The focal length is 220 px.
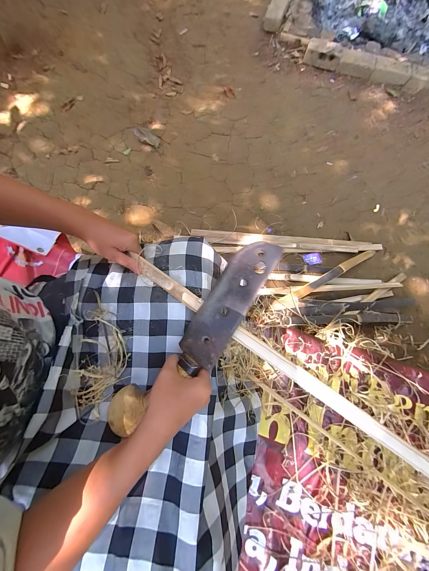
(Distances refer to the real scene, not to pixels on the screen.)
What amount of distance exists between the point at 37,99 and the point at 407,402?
83.86 inches

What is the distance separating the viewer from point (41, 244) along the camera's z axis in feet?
1.862

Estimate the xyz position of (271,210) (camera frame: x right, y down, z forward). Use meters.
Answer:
(0.295, -0.386, 1.148)

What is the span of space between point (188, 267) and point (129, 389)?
220mm

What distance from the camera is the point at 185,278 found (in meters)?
0.381

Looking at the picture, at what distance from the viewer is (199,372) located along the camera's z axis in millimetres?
326

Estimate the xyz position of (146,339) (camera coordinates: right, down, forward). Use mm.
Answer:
(-118, 94, 387)

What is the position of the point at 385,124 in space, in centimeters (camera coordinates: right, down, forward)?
(99.7, -93.8, 129.3)

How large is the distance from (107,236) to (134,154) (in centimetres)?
111.5

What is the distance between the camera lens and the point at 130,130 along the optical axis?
1.265 meters

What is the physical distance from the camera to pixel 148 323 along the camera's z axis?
15.08 inches

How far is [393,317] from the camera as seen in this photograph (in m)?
0.965

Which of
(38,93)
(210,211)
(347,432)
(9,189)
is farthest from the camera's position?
(38,93)

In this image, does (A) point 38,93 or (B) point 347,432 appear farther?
(A) point 38,93

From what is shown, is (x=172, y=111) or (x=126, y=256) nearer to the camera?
(x=126, y=256)

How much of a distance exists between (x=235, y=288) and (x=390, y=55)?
6.392ft

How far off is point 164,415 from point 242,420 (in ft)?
0.782

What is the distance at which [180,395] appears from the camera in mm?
294

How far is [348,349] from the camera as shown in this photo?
57.5 cm

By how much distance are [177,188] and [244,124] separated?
0.558 meters

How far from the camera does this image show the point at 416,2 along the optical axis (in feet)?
4.827

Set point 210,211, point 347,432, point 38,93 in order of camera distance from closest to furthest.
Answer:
point 347,432
point 210,211
point 38,93

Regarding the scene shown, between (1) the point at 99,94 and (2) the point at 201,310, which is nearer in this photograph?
(2) the point at 201,310
